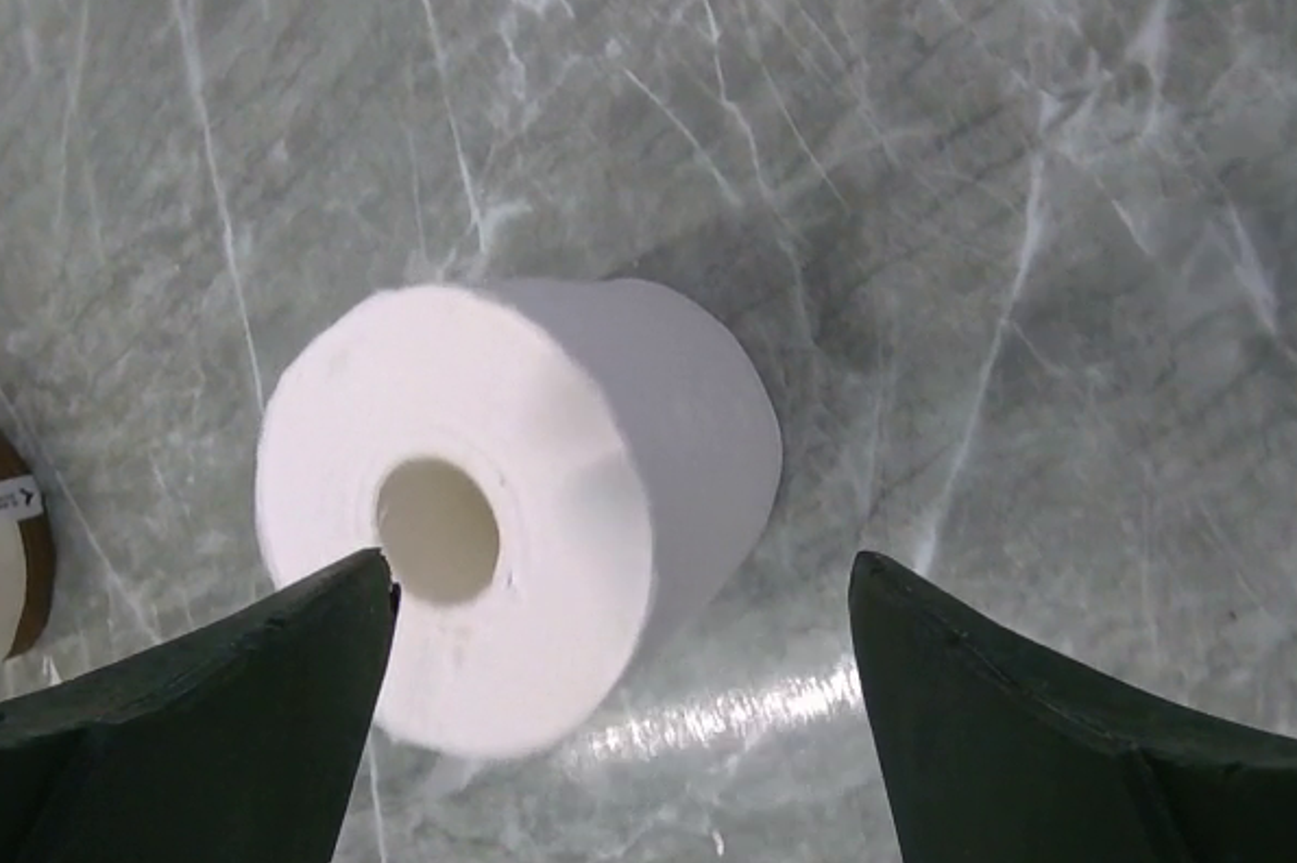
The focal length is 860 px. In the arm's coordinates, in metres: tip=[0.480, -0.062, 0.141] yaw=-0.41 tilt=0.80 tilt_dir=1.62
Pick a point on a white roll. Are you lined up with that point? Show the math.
White roll: pixel (552, 450)
Where the gripper would land if it went straight down: (689, 530)
Error right in the picture ≈ -0.027 m
Error up in the picture ≈ 0.017 m
Picture right, in the arm's axes = (cos(yaw), sin(yaw)) = (cos(-0.41), sin(-0.41)) = (0.917, -0.399)
Picture up, in the arm's axes = (-sin(yaw), cos(yaw)) = (0.399, 0.917)
Move = error right × picture right + error up × picture up = -0.027 × (0.917, -0.399) + 0.017 × (0.399, 0.917) = (-0.018, 0.026) m
Goal = tip + move = (0.480, -0.062) + (-0.018, 0.026) = (0.462, -0.036) m
Length of the move = √((-0.018)² + 0.026²) = 0.032 m
Lined up (within 0.02 m)? 0.032 ≥ 0.02, so no
